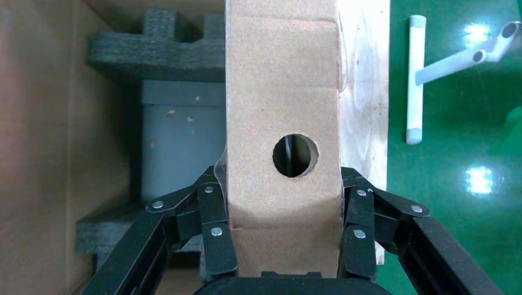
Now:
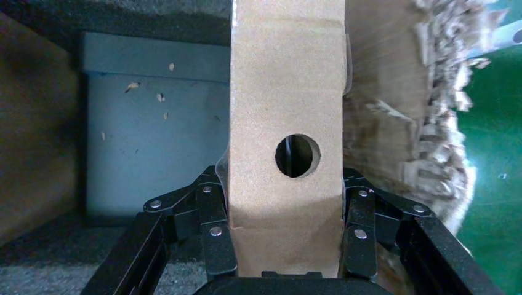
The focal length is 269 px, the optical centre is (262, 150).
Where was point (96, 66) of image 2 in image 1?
[149, 100]
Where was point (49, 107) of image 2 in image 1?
[119, 128]
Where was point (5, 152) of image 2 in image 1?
[97, 157]
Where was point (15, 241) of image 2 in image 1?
[101, 215]
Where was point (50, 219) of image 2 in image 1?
[118, 204]
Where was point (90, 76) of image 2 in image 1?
[145, 107]
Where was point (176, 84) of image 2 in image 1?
[201, 109]
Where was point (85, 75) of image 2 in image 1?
[142, 106]
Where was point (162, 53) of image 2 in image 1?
[192, 89]
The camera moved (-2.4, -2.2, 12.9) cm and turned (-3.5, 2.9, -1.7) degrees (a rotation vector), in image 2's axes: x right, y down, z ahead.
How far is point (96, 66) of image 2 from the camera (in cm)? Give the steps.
Match in image 1: (149, 100)
Lens distortion: small
Without the rotation = (149, 100) rotated by (3.5, -2.9, 1.7) degrees = (133, 78)
Parallax in x = 133 − 96 = 37 px
Pixels from centre = 133 − 262 = -129 px
Depth = (focal length × move right − pixels from centre × move ahead) / parallax = (269 × (-2.4) − (-129) × 12.9) / 37 = (-645.6 − (-1664.1)) / 37 = 1018.5 / 37 = 27.5 cm
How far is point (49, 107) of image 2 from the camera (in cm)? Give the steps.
Match in image 1: (119, 128)
Lens distortion: small
Without the rotation = (119, 128) rotated by (3.5, -2.9, 1.7) degrees = (101, 106)
Parallax in x = 101 − 49 = 52 px
Pixels from centre = 101 − 262 = -161 px
Depth = (focal length × move right − pixels from centre × move ahead) / parallax = (269 × (-2.4) − (-161) × 12.9) / 52 = (-645.6 − (-2076.9)) / 52 = 1431.3 / 52 = 27.5 cm
